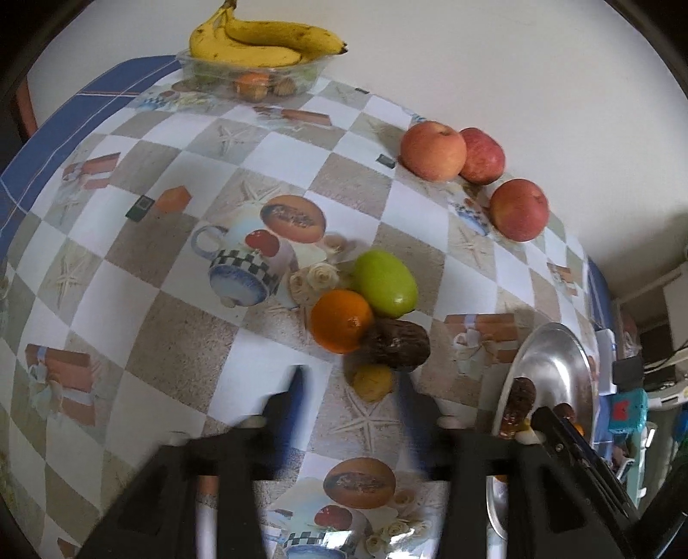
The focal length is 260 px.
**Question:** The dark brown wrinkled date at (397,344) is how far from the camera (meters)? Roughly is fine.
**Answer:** 0.14

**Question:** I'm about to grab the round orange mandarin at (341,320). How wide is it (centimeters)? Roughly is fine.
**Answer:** 3

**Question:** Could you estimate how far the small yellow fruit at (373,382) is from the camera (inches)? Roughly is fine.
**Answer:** 6

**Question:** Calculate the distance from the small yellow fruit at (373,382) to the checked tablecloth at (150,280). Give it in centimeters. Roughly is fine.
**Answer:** 17

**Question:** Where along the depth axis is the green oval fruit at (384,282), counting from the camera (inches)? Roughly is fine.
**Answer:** 6

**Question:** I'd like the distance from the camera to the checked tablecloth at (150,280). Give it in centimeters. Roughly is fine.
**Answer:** 15

